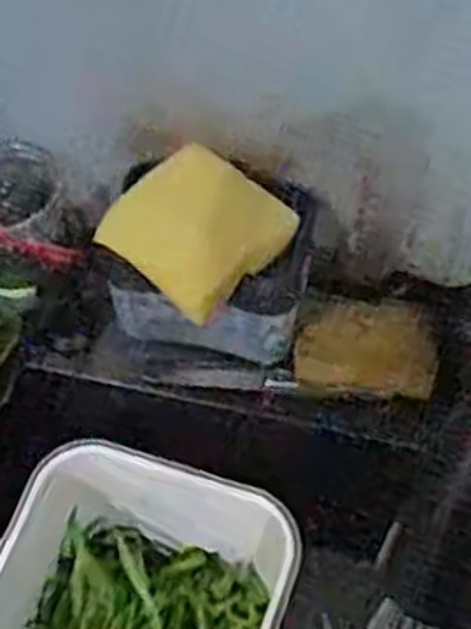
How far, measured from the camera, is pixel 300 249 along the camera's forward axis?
2.221ft

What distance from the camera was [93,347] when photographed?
27.93 inches

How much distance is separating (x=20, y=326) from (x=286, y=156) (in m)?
0.229

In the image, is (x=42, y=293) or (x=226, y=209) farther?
(x=42, y=293)

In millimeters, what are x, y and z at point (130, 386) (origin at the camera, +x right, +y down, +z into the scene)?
(-75, 51, 706)

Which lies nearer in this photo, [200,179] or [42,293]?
[200,179]

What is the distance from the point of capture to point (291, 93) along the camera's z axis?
66.1 centimetres

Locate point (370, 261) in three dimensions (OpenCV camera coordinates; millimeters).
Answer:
(92, -36, 675)

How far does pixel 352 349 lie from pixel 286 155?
0.142m

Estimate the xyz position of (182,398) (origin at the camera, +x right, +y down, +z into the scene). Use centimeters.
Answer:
(-3.8, 6.0, 70.7)

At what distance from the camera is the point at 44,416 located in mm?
703

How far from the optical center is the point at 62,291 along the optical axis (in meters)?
0.717

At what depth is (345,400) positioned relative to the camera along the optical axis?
2.286 ft

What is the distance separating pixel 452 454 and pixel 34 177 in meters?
0.360

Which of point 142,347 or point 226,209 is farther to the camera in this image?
point 142,347

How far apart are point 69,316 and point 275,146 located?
0.193m

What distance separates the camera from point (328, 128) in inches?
26.01

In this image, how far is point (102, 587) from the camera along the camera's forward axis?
29.58 inches

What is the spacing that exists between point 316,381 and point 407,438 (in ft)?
0.258

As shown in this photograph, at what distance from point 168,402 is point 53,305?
11.0cm

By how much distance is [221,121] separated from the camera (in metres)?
0.672
